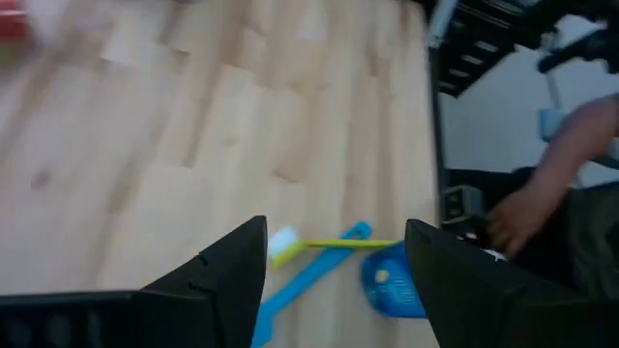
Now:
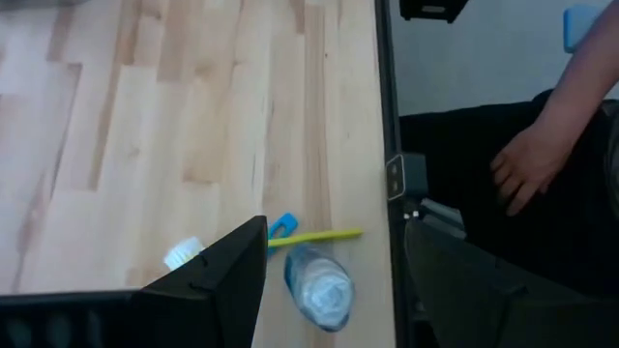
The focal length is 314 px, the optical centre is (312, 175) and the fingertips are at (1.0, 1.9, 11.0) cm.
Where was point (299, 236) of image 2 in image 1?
[372, 241]
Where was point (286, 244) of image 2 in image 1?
[361, 246]
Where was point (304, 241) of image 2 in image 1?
[376, 245]
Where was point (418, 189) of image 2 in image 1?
[477, 216]
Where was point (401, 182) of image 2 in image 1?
[462, 209]
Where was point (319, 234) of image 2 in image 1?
[389, 241]
